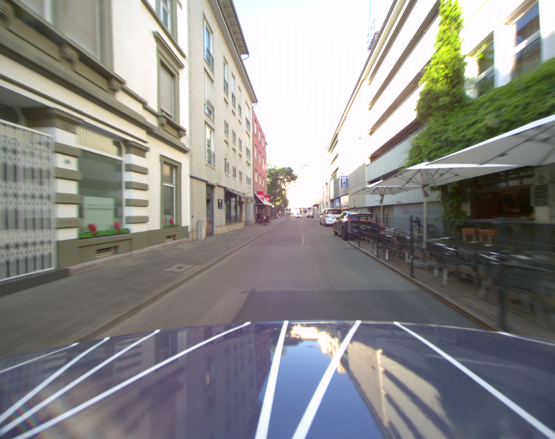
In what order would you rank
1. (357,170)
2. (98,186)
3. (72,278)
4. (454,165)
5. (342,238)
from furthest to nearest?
(357,170) > (342,238) > (98,186) > (72,278) > (454,165)

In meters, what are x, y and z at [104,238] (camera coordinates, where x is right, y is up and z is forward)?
(-4.60, -0.50, 5.93)

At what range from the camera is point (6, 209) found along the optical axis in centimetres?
398

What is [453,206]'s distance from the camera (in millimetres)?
8392

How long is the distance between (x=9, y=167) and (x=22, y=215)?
884 millimetres

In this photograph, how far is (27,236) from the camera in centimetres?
471

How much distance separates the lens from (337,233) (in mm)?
13865

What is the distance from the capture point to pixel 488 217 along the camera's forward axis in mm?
8019

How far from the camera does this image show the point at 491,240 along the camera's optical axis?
6963 millimetres

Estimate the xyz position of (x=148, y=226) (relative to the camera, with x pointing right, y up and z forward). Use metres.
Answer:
(-4.49, -0.23, 7.69)

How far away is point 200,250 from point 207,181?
4.67 metres

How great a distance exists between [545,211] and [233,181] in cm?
1587

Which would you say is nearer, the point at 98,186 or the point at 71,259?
the point at 71,259

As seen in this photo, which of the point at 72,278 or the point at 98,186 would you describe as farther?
the point at 98,186

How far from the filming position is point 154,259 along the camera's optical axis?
7188 millimetres

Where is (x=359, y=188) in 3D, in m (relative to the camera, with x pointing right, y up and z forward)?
(8.92, 3.31, 22.72)

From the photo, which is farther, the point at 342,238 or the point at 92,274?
the point at 342,238

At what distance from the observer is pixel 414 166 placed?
334 inches

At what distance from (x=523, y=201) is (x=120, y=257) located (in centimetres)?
1463

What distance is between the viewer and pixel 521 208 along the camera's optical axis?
8.09 m

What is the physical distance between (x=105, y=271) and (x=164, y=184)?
13.7ft

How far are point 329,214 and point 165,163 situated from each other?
16.6 metres

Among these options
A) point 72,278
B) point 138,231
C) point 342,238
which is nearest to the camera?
point 72,278
